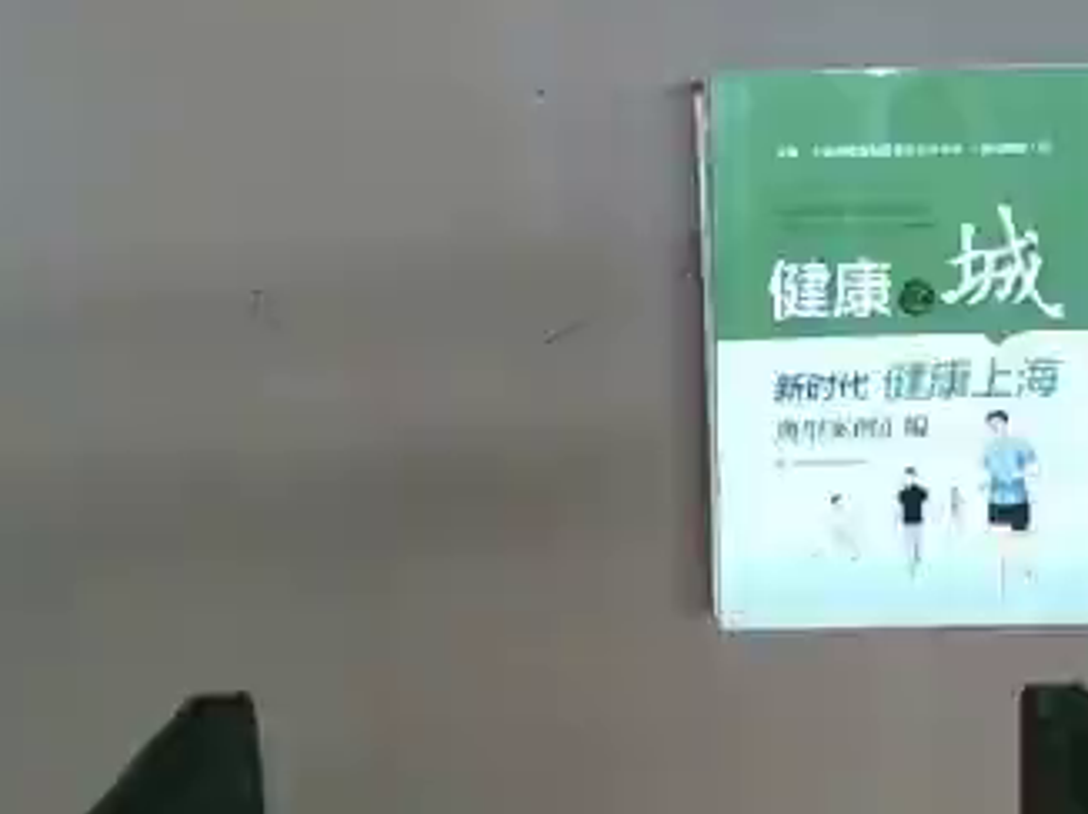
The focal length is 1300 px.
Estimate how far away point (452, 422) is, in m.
0.59
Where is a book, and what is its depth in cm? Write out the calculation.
Pixel: (906, 221)
Edges: (908, 72), (914, 626)
Apparent size = sqrt((914 - 908)^2 + (626 - 72)^2) = 554 px
Actual size ≈ 23.9 cm
Depth = focal length * actual size / apparent size = 1300 * 23.9 / 554 = 56.1 cm
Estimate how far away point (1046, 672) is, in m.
0.60
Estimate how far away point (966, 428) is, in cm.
55.5
